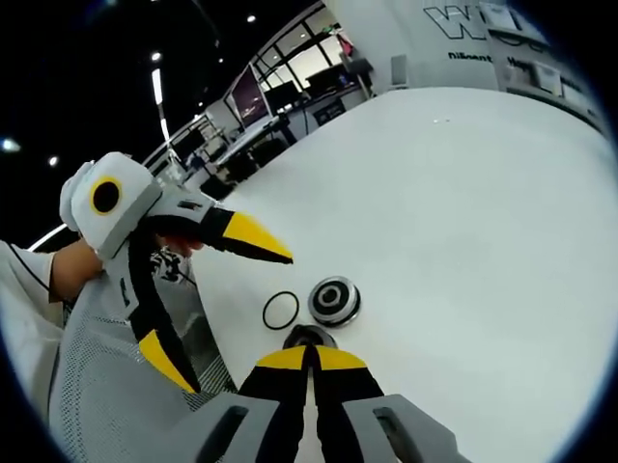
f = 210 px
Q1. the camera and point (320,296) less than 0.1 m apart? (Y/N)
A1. N

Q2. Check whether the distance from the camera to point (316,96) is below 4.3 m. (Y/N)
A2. Y

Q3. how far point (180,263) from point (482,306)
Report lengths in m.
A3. 0.838 m

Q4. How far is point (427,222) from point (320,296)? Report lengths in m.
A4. 0.132 m

